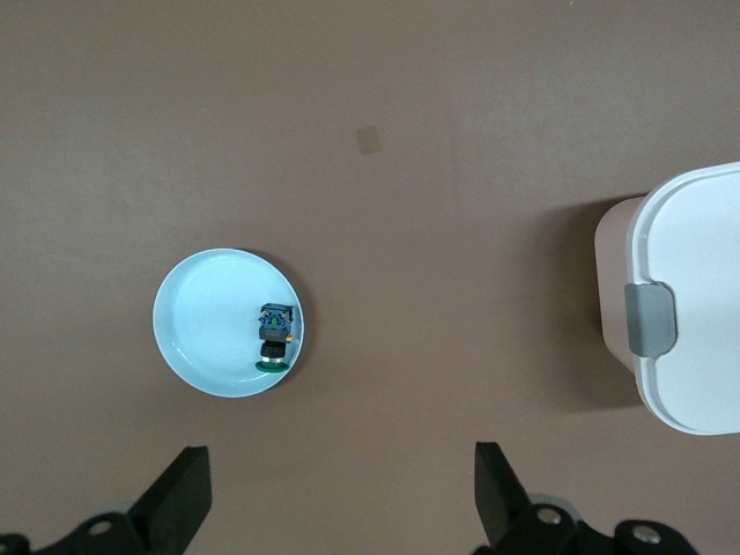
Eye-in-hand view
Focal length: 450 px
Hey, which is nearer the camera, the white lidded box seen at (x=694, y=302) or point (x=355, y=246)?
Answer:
The white lidded box seen at (x=694, y=302)
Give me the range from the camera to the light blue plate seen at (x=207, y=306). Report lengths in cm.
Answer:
55.4 centimeters
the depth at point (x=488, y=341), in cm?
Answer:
54.6 centimeters
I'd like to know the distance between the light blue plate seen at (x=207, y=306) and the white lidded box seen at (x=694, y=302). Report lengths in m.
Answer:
0.509 meters
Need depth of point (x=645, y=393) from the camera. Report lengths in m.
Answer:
0.398 meters
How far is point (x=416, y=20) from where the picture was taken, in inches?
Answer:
19.5 inches
